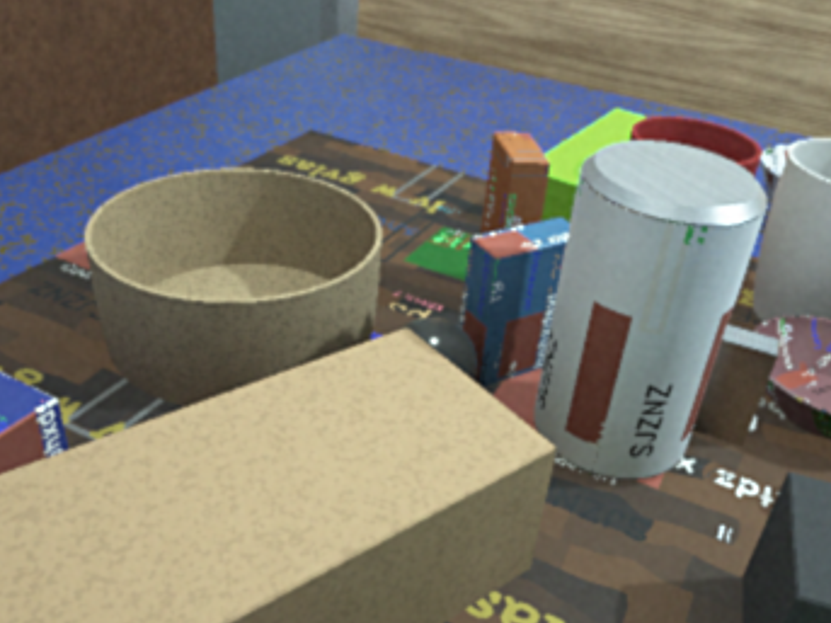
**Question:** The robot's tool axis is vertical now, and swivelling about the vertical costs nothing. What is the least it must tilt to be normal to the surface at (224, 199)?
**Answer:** 89°

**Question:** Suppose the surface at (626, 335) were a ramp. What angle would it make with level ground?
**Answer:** 90°

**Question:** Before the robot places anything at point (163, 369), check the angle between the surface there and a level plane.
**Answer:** 87°

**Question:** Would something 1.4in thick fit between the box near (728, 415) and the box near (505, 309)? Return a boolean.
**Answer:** true

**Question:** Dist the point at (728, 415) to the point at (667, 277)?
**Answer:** 4.1in

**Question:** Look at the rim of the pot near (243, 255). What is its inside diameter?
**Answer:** 4.8in

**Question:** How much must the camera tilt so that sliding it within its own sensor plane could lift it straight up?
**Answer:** 33°

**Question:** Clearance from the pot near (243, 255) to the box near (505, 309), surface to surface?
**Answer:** 1.6in

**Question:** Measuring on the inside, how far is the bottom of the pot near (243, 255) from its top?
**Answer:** 2.1in

